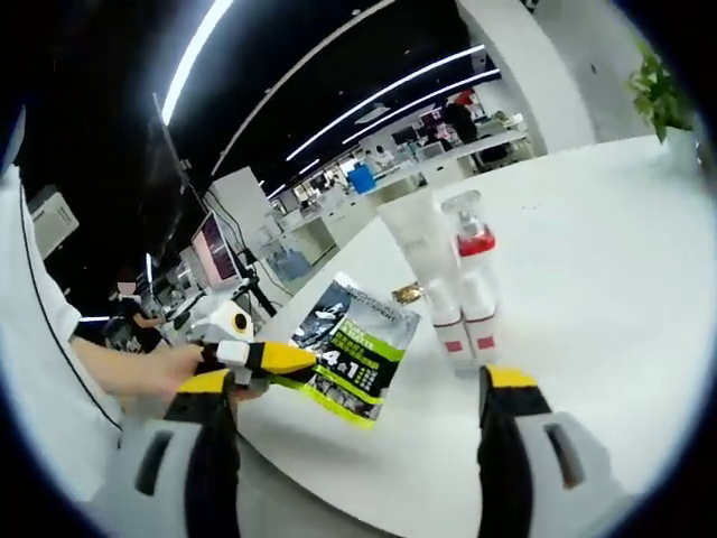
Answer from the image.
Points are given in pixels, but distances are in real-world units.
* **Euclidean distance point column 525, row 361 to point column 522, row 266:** 17.8 centimeters
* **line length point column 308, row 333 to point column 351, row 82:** 429.1 centimeters
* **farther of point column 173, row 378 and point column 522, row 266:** point column 522, row 266
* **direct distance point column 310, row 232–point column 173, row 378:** 389.4 centimeters
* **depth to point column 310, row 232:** 396.9 centimeters
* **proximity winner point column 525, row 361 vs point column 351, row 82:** point column 525, row 361
